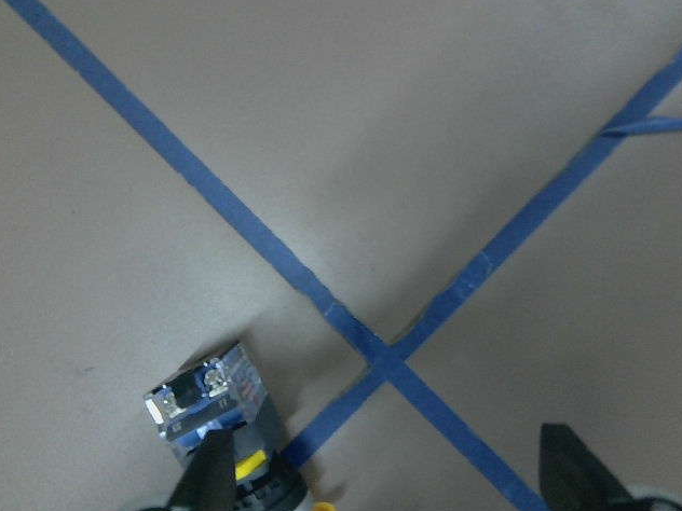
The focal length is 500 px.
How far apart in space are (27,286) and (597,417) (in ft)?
0.774

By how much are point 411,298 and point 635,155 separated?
108mm

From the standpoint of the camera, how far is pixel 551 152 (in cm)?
20.2

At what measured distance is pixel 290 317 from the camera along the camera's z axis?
20.0 cm

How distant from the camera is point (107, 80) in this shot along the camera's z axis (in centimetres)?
19.8

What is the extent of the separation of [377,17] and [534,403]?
168mm

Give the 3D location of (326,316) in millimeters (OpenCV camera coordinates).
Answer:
(-6, 24, 200)

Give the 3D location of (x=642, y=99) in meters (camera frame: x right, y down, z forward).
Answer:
(0.122, -0.063, 0.202)

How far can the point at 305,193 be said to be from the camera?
0.200m

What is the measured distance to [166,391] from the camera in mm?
168

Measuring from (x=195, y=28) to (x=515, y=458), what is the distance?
0.707ft

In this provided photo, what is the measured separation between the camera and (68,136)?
0.198 metres

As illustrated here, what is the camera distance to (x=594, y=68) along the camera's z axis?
0.202 meters

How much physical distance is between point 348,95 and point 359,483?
0.514ft

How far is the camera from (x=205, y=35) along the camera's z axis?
0.199 metres

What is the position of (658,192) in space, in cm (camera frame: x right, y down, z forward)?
(13.0, -2.6, 20.3)

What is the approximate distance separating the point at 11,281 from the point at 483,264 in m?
0.189

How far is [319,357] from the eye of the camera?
0.201m
